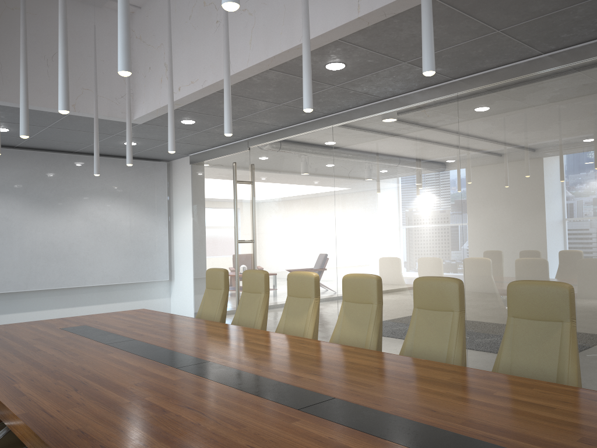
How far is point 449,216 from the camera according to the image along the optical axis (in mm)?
5978

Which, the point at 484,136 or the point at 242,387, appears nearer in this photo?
the point at 242,387

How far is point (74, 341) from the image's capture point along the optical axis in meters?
4.50

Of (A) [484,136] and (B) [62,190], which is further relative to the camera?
(B) [62,190]

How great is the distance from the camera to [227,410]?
2531 millimetres

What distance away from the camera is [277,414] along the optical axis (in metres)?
2.46

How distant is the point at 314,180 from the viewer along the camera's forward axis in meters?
7.67

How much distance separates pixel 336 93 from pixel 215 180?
401 centimetres

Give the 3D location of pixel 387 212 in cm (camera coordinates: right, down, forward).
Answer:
(115, -15, 665)

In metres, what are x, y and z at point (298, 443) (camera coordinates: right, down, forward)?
(0.00, 0.89, 2.10)

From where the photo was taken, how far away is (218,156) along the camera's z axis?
9.58m

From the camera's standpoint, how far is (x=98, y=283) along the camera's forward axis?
9.86m

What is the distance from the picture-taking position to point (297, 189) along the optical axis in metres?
7.96

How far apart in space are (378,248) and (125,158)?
6.15m

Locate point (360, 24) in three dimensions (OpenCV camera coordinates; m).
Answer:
(0.51, -1.65, 4.27)

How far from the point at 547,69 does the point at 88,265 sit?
8240 millimetres

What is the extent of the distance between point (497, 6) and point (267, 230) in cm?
524

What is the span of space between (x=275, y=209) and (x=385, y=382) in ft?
18.4

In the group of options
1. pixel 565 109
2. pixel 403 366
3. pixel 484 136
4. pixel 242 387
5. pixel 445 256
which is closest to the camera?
pixel 242 387

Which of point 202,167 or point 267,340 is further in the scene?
point 202,167

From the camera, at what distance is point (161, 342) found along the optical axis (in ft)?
14.3

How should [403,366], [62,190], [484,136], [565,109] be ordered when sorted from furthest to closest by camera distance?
[62,190] > [484,136] > [565,109] > [403,366]

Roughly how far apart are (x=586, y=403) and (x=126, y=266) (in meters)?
9.09
